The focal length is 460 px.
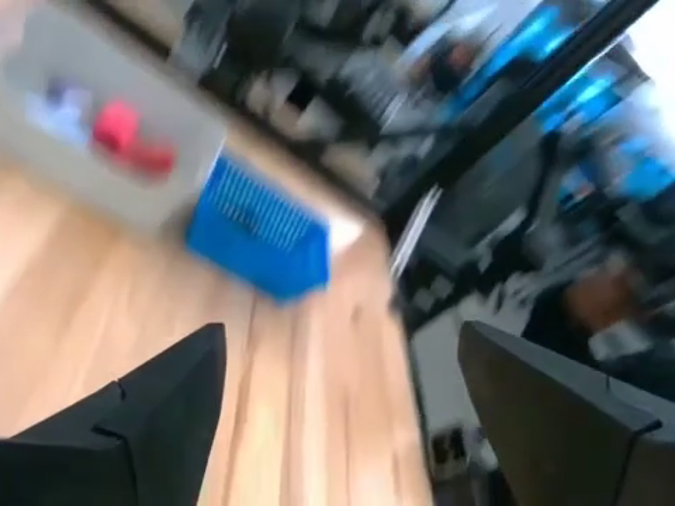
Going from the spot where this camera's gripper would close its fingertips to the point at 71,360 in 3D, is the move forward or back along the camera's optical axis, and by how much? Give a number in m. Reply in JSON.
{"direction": "forward", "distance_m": 0.177}

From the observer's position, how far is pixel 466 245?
0.957 metres

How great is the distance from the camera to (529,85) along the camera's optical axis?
67.5cm

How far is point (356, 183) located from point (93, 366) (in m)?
0.599

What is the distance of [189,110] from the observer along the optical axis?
45.0cm

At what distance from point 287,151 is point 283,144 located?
1.3 cm

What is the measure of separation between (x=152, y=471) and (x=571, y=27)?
0.775 meters

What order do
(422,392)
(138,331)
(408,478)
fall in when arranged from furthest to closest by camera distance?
(422,392) → (408,478) → (138,331)

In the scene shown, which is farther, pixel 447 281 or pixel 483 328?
pixel 447 281

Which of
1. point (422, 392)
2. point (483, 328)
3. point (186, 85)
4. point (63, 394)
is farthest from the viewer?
point (186, 85)

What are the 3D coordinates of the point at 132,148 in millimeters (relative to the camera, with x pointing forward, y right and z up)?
(400, -187, 96)

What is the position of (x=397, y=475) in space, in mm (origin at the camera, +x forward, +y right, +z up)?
(441, 57, -215)

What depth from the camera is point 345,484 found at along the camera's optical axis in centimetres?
38.8

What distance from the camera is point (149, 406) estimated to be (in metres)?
0.064

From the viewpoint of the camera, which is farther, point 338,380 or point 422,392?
point 422,392

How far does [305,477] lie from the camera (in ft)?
1.196

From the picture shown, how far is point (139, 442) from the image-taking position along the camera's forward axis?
0.060 meters

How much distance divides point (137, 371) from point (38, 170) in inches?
13.93

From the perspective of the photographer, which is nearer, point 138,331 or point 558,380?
point 558,380

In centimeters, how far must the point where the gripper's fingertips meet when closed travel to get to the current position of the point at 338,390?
36.7

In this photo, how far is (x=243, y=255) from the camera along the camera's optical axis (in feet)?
1.418

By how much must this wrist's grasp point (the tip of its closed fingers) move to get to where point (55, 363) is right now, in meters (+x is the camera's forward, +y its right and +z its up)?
(0.169, -0.184, -0.051)

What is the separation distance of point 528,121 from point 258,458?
0.703 metres

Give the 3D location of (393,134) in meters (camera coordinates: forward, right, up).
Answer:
(0.738, 0.087, 0.190)

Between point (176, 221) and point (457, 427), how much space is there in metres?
0.358

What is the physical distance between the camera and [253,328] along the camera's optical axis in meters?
0.429

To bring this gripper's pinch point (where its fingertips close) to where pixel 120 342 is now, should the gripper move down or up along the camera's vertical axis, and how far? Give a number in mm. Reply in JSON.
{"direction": "down", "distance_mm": 46}
